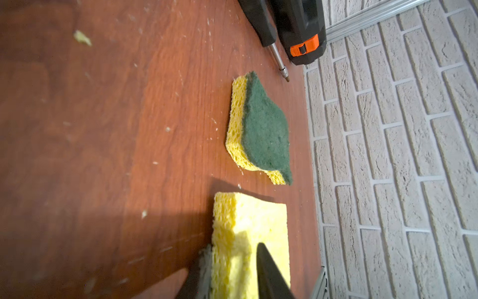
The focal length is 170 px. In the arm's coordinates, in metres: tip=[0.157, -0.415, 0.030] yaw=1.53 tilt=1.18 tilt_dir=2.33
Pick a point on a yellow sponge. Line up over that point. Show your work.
Yellow sponge: at (253, 220)
Spot straight below the gripper: (235, 249)
Error right in the image: about 0.005 m
Error up in the image: about 0.015 m
Image right, in the arm's axes = (cos(yaw), sin(yaw)) = (cos(1.53), sin(1.53)) = (0.041, 0.999)
Image up, in the arm's axes = (-sin(yaw), cos(yaw)) = (-0.999, 0.041)
Move = error right * image right + error up * image up = 0.005 * (0.041, 0.999) + 0.015 * (-0.999, 0.041) = (-0.015, 0.006) m
Target = tip + move = (0.157, -0.415) + (-0.015, 0.006) = (0.142, -0.409) m
Length of the move = sqrt((-0.015)^2 + 0.006^2) = 0.016 m
Lined up before the move (within 0.02 m)? 0.016 < 0.02, so yes
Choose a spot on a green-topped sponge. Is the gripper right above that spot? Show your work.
Green-topped sponge: at (264, 129)
Spot straight below the gripper: (235, 249)
Error right in the image: about 0.038 m
Error up in the image: about 0.081 m
Image right, in the arm's axes = (cos(yaw), sin(yaw)) = (cos(1.53), sin(1.53)) = (0.041, 0.999)
Image up, in the arm's axes = (-sin(yaw), cos(yaw)) = (-0.999, 0.041)
Move = error right * image right + error up * image up = 0.038 * (0.041, 0.999) + 0.081 * (-0.999, 0.041) = (-0.079, 0.041) m
Target = tip + move = (0.157, -0.415) + (-0.079, 0.041) = (0.078, -0.374) m
Length of the move = sqrt((-0.079)^2 + 0.041^2) = 0.089 m
Lined up (within 0.02 m)? 0.089 >= 0.02, so no
